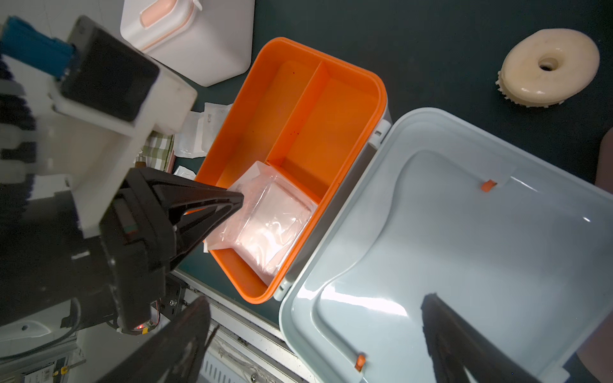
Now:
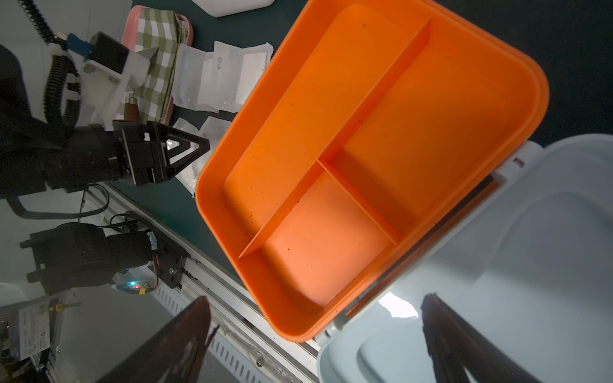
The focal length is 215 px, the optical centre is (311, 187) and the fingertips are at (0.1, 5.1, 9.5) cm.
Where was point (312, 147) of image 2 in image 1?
[265, 155]
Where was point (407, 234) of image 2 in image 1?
[324, 195]
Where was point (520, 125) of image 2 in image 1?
[373, 111]
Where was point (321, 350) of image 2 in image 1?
[282, 308]
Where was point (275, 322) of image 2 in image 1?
[245, 293]
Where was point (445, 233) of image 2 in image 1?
[351, 194]
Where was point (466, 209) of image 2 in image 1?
[362, 174]
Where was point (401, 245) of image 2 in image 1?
[320, 203]
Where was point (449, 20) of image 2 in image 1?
[329, 60]
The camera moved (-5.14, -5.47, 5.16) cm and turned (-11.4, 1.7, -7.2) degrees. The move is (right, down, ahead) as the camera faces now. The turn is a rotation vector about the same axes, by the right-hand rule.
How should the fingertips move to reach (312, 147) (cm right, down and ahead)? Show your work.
Same point in image 1: (265, 155)
Lens distortion: small
Without the rotation = (265, 155) rotated by (11.4, -1.7, 7.2) degrees = (263, 103)
Parallax in x = 263 - 312 = -49 px
Pixels from centre = 263 - 311 = -48 px
Depth = (focal length * move right - pixels from centre * move ahead) / parallax = (215 * (-5.14) - (-48) * 5.16) / (-49) = (-1105.1 - (-247.68)) / (-49) = -857.42 / (-49) = 17.5 cm
Right of the camera ~ 0.1 cm
Down from the camera ~ -3.1 cm
From the fingertips = (right, down, depth) - fingertips = (0.1, -3.1, 17.5) - (0.1, 5.1, 9.5) = (0.0, -8.2, 8.0) cm
Between the fingers? no
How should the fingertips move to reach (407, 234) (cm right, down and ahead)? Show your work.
Same point in image 1: (324, 195)
Lens distortion: small
Without the rotation = (324, 195) rotated by (11.4, -1.7, 7.2) degrees = (319, 153)
Parallax in x = 319 - 407 = -88 px
Pixels from centre = 319 - 311 = 8 px
Depth = (focal length * move right - pixels from centre * move ahead) / parallax = (215 * (-5.14) - 8 * 5.16) / (-88) = (-1105.1 - 41.28) / (-88) = -1146.38 / (-88) = 13.0 cm
Right of the camera ~ 5.8 cm
Down from the camera ~ 2.6 cm
From the fingertips = (right, down, depth) - fingertips = (5.8, 2.6, 13.0) - (0.1, 5.1, 9.5) = (5.7, -2.5, 3.5) cm
Between the fingers? no
